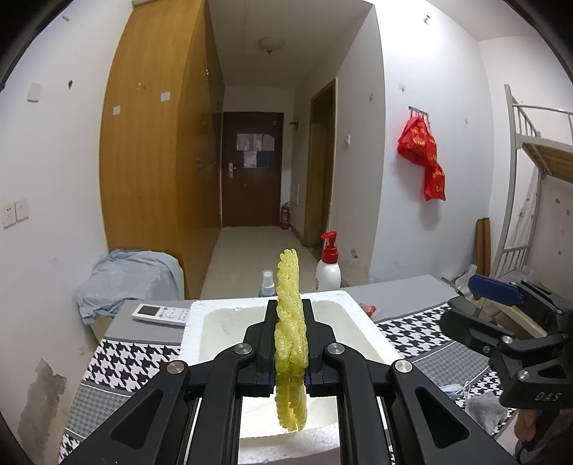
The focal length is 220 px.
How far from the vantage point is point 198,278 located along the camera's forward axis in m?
1.720

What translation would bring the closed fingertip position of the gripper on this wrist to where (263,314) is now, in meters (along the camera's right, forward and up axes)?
(-0.027, 0.096, -0.035)

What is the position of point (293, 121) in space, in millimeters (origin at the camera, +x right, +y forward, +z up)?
(94, 3265, 2147)

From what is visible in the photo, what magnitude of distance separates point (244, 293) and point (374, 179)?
4.525 ft

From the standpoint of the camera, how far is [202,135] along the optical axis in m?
1.745

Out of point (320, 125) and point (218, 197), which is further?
point (218, 197)

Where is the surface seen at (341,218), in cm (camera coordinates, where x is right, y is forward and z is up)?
(46.8, 189.1, 26.7)

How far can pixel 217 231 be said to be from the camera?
3095 millimetres

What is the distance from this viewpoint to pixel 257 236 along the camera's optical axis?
10.978 feet

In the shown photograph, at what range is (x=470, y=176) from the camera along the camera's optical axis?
4.592 ft

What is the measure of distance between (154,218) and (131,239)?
9.07 inches

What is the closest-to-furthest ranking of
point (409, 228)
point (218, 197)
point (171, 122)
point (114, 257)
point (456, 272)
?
point (171, 122) → point (114, 257) → point (409, 228) → point (456, 272) → point (218, 197)

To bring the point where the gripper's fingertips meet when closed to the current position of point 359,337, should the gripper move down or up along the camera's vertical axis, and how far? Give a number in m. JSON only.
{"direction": "down", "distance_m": 0.047}

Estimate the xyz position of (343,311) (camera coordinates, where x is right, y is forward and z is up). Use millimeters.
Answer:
(57, 218, -65)

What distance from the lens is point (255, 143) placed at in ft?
11.087

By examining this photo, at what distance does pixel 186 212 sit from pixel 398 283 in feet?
4.488

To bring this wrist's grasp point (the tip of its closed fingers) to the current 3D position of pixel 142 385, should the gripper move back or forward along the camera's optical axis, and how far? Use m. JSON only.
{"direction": "forward", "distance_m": 0.110}

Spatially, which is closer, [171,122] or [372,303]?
[372,303]

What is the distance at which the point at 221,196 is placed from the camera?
11.714 ft

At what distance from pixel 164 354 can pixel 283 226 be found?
11.450 feet

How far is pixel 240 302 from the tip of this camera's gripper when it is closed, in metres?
0.110

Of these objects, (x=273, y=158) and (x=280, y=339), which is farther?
(x=273, y=158)

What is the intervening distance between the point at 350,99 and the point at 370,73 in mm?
356

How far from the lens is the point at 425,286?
1.864 feet

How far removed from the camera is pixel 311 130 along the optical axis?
2.457 m

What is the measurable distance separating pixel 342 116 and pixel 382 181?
2.837 ft

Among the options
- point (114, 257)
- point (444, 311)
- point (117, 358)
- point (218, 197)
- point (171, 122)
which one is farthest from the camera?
point (218, 197)
